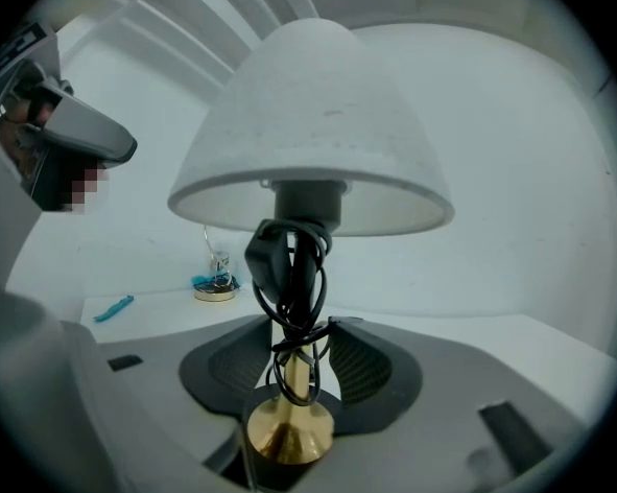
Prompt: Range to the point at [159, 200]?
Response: 41.3cm

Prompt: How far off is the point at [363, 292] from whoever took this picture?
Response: 50.5cm

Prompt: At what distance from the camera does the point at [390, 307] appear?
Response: 47.8cm

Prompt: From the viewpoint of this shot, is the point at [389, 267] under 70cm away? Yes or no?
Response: yes

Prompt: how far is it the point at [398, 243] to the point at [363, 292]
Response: 19.4cm

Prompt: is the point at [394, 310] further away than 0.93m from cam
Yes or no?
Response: no

